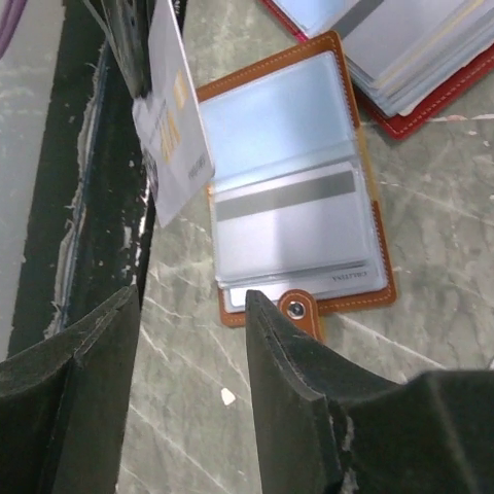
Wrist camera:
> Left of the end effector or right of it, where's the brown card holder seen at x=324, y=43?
right
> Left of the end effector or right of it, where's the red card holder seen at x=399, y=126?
right
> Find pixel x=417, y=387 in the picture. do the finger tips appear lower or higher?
higher
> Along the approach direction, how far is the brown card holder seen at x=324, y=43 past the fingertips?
169 mm
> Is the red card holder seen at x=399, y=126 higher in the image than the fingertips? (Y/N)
Y
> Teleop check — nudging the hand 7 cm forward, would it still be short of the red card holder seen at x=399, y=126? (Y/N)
Y
